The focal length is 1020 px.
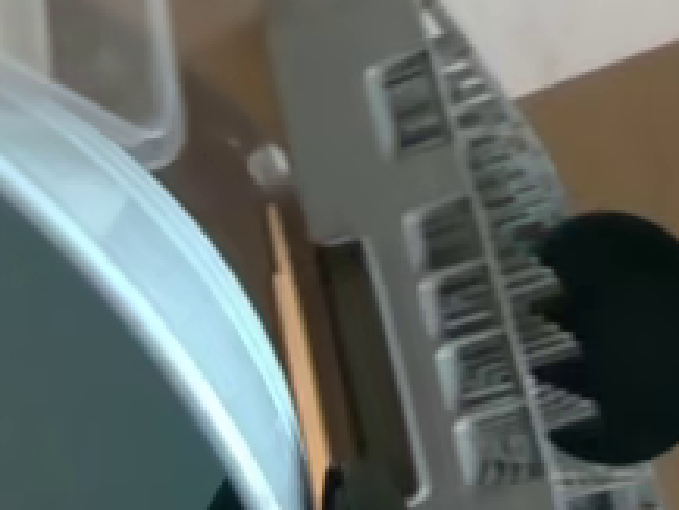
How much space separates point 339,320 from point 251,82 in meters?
0.148

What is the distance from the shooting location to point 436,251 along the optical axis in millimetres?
584

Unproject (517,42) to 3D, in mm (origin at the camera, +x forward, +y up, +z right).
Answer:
(1088, 231, 191)

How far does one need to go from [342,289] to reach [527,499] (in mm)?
153

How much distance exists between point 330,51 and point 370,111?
0.166ft

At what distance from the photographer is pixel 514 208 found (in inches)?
32.17

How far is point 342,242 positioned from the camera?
59.8 centimetres

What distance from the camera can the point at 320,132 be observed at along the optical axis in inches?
24.29

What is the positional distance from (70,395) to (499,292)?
466mm

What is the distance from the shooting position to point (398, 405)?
1.867ft

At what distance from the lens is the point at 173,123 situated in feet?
0.796

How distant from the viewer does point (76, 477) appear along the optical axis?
0.394ft

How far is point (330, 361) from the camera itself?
56.4 centimetres

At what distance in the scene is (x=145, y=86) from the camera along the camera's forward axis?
0.247 metres

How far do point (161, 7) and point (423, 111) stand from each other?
0.358m

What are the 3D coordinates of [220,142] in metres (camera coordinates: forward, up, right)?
(0.514, 0.058, -0.061)

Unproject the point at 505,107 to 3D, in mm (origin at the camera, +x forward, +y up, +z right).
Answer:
(886, 129, 144)

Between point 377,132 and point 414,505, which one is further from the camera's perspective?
point 377,132

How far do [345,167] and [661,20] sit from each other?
0.661 m
